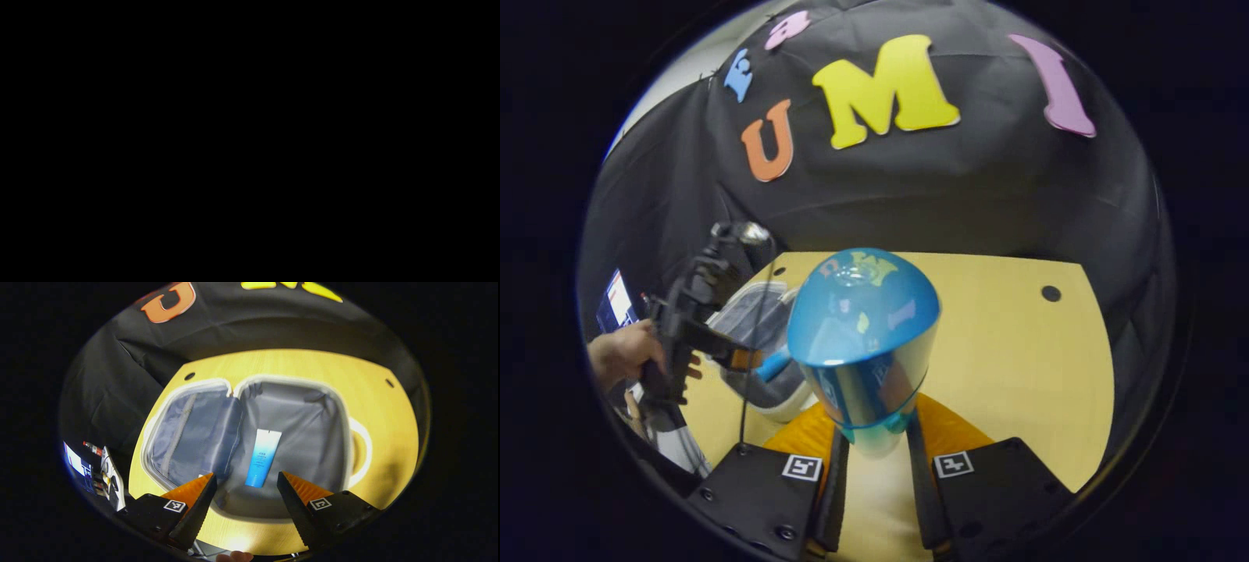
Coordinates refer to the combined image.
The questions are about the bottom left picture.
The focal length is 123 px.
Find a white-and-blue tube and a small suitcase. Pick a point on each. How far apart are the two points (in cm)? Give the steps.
White-and-blue tube: at (262, 457), depth ≈ 21.0 cm
Small suitcase: at (334, 410), depth ≈ 19.4 cm
Gap in the image plane ≈ 16.9 cm
Depth gap = 21.0 - 19.4 = 1.6 cm
Total distance = sqrt(gap in the image plane^2 + depth gap^2) = sqrt(16.9^2 + 1.6^2) = 17.0 cm
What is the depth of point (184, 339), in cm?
35.0
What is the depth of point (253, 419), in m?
0.256
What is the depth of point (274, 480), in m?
0.195
